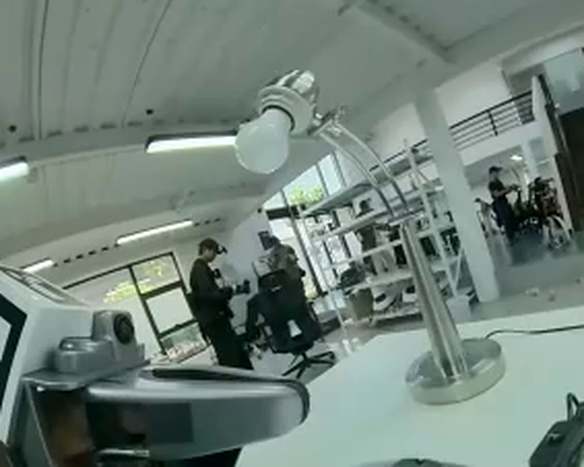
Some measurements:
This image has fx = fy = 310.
Query: Depth of pixel x=537, y=269 from the viewer? In feet, please.
Result: About 9.3 ft
Query: Which is closer: pixel x=230, y=164, the inline switch seen at x=562, y=443?
Result: The inline switch seen at x=562, y=443
Query: Based on this photo, what's the distance between the inline switch seen at x=562, y=443 and pixel x=230, y=164? In feet, please.
Result: About 16.9 ft
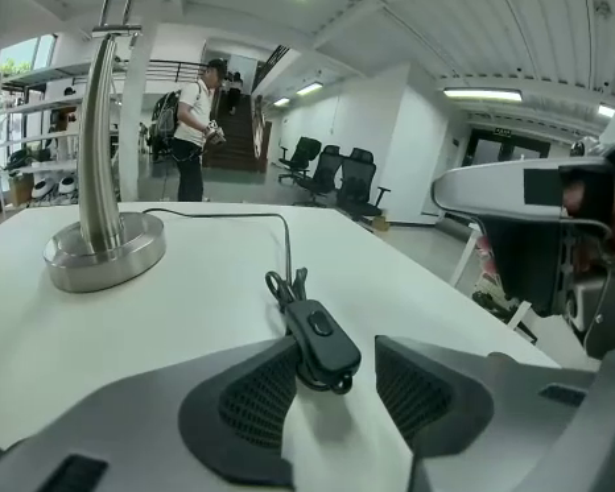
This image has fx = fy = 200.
Query: Depth of the inline switch seen at x=322, y=342 from the viewer? In feet, please.
Result: About 0.3 ft
Query: Which is closer: pixel x=236, y=304, pixel x=387, y=71?
Result: Pixel x=236, y=304
Query: Based on this photo, what's the distance between pixel x=382, y=99 and the inline switch seen at x=322, y=342? In feet, please.
Result: About 12.5 ft
